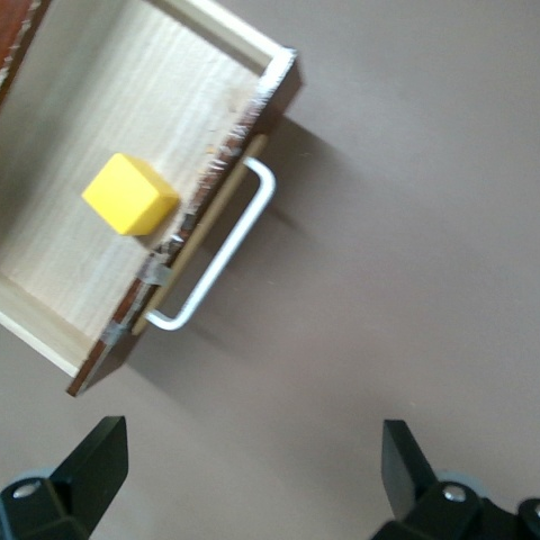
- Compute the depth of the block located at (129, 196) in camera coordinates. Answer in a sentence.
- It's roughly 14 inches from the lens.
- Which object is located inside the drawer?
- A yellow block
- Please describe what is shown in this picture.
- An open wooden drawer with a white handle holds a yellow block above a plain greyish surface, with two black gripper fingers visible at the bottom of the picture.
